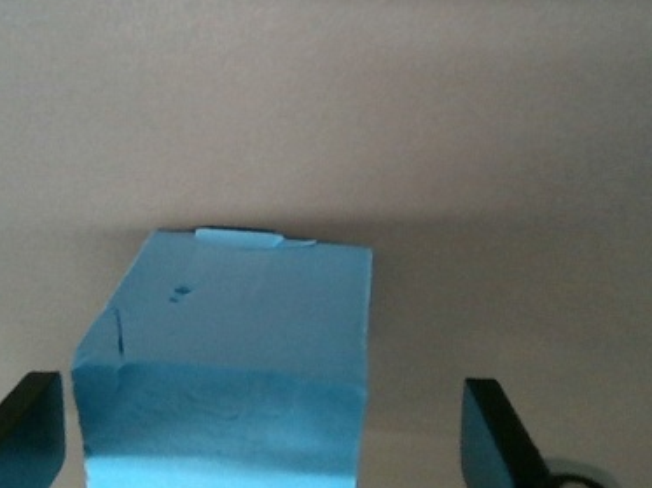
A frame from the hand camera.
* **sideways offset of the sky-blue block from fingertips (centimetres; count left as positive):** 0.6
